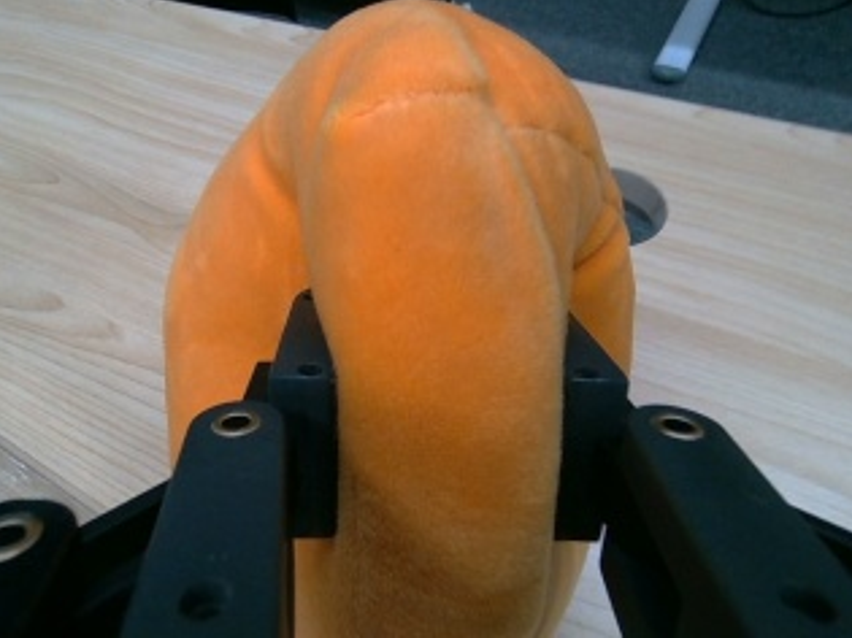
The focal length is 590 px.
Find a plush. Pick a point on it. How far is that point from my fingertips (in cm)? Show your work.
Where the fingertips would meet: pixel (421, 347), depth ≈ 11.2 cm
Plush: pixel (409, 195), depth ≈ 6.9 cm
Ahead = object depth − fingertip depth = 6.9 − 11.2 = -4.3 cm
Right of the fingertips ≈ -0.5 cm
Down from the fingertips ≈ -2.0 cm
Total distance = √(ahead² + right² + down²) = √((-4.3)² + (-0.5)² + (-2.0)²) = 4.8 cm
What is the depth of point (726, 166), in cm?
27.5
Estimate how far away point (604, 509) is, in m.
0.078
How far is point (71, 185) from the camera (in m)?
0.318
